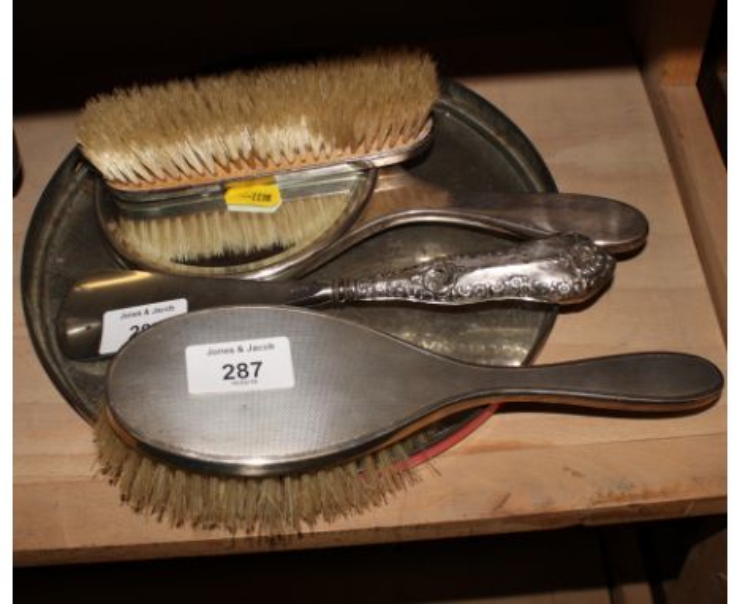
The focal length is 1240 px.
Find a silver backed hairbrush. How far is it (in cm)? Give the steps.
Pixel: (339, 388)
Edge pixels: (111, 397), (718, 378)
Apparent size = √((718 − 111)² + (397 − 378)²) = 607 px
True size ≈ 23.8 cm
Distance from the camera = focal length × true size / apparent size = 1240 × 23.8 / 607 = 48.6 cm
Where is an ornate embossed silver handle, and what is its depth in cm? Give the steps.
Pixel: (495, 277)
Edge pixels: (334, 293), (612, 264)
Apparent size = √((612 − 334)² + (293 − 264)²) = 280 px
True size ≈ 11.7 cm
Distance from the camera = focal length × true size / apparent size = 1240 × 11.7 / 280 = 51.8 cm
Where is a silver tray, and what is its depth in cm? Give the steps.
Pixel: (453, 334)
Edge pixels: (26, 286), (552, 187)
Apparent size = √((552 − 26)² + (286 − 187)²) = 535 px
True size ≈ 24.4 cm
Distance from the camera = focal length × true size / apparent size = 1240 × 24.4 / 535 = 56.6 cm
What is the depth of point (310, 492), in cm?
48.7
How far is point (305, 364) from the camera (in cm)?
48.9
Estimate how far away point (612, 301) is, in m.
0.542
